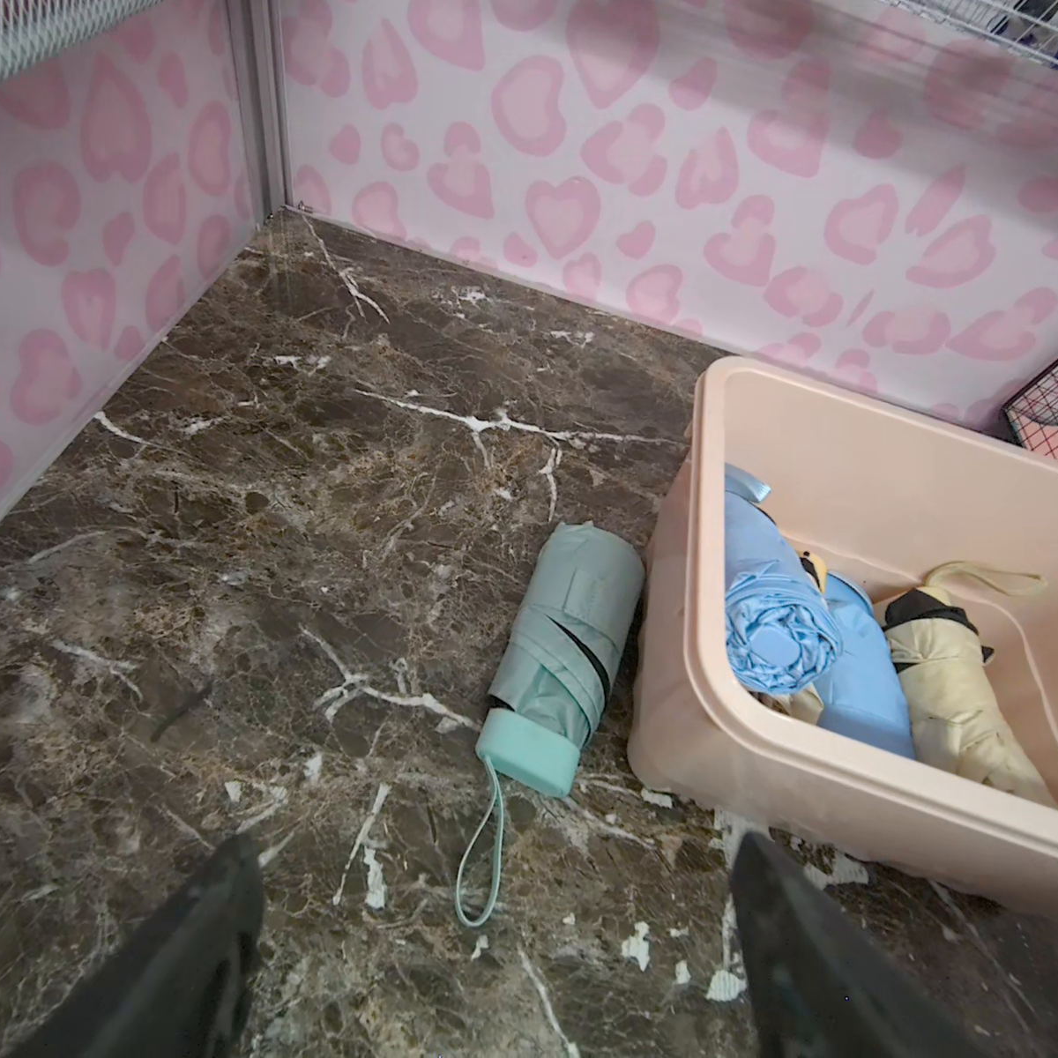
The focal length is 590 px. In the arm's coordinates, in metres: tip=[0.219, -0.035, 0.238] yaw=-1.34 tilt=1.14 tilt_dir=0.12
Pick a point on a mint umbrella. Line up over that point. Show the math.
Mint umbrella: pixel (562, 630)
Where the gripper would land: (380, 960)
Error right in the picture ~ 0.085 m
Error up in the picture ~ 0.147 m
Picture right, in the arm's axes = (cos(yaw), sin(yaw)) = (cos(-1.34), sin(-1.34)) = (0.229, -0.973)
Picture up, in the arm's axes = (-sin(yaw), cos(yaw)) = (0.973, 0.229)
Move = error right * picture right + error up * picture up = 0.085 * (0.229, -0.973) + 0.147 * (0.973, 0.229) = (0.162, -0.049) m
Target = tip + move = (0.219, -0.035) + (0.162, -0.049) = (0.381, -0.084) m
Distance to move = sqrt(0.162**2 + (-0.049)**2) = 0.169 m
Lined up before moving (within 0.02 m)? 0.169 >= 0.02, so no
